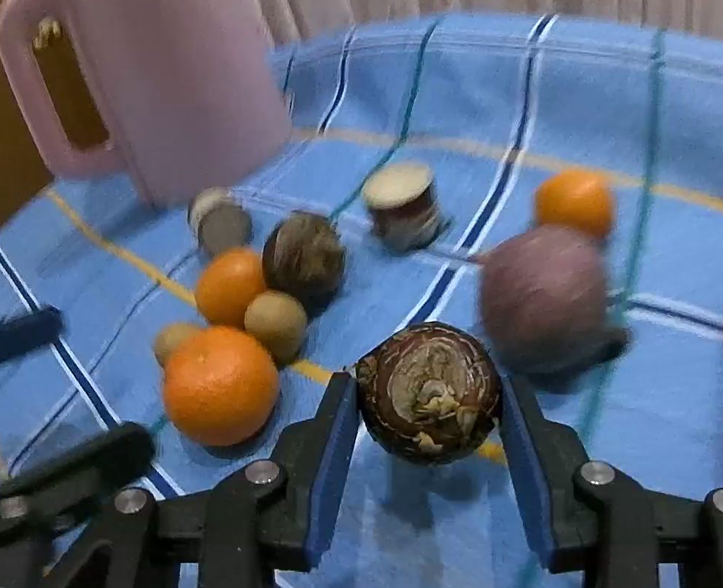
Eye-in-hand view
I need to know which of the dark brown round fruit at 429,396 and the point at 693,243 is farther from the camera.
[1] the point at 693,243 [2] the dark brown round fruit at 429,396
[1] the point at 693,243
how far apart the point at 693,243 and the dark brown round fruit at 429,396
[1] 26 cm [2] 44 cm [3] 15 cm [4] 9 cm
[3] 15 cm
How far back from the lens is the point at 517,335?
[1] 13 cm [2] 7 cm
[1] 13 cm
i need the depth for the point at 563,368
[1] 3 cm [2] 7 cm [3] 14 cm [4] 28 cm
[3] 14 cm
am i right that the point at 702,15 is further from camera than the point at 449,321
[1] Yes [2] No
[1] Yes
